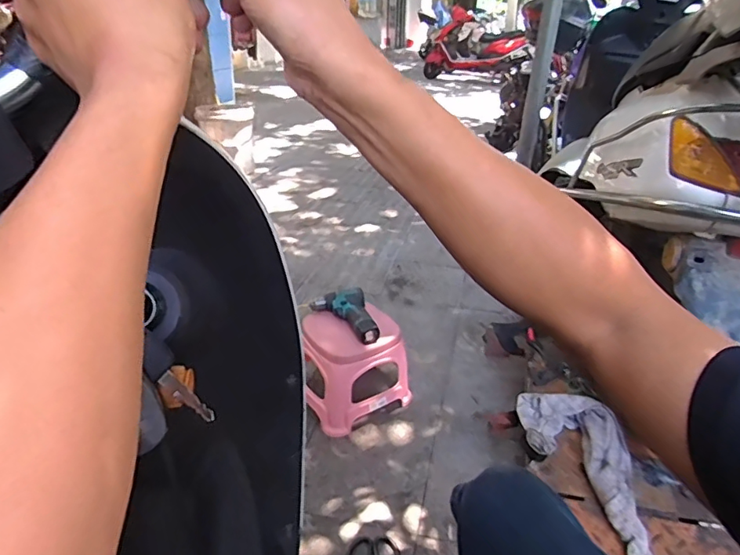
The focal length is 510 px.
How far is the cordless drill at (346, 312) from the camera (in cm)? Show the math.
Edges: (312, 301), (376, 341)
Real size ≈ 19.1 cm
Apparent size = √((376 - 312)² + (341 - 301)²) = 75 px
Distance = focal length · real size / apparent size = 510 · 19.1 / 75 = 129.9 cm
